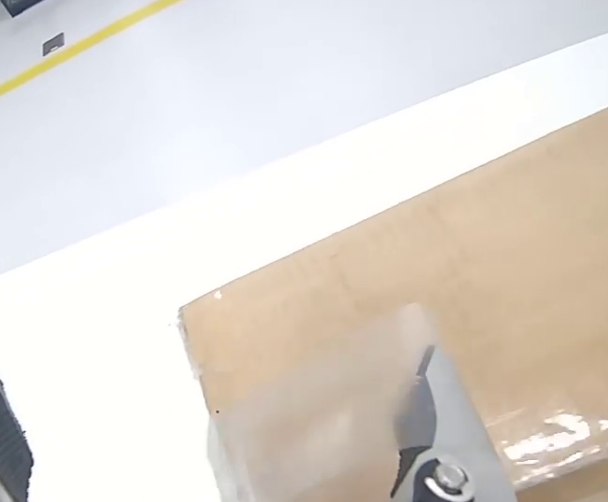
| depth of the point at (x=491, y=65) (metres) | 1.35 |
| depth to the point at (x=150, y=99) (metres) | 1.58 |
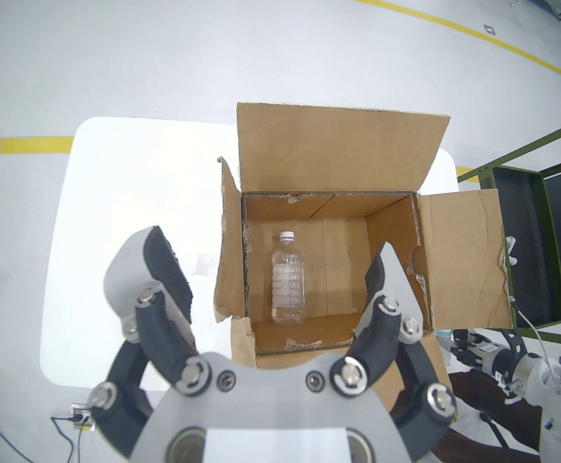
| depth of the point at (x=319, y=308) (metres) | 0.46 |
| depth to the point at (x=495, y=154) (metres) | 1.40 |
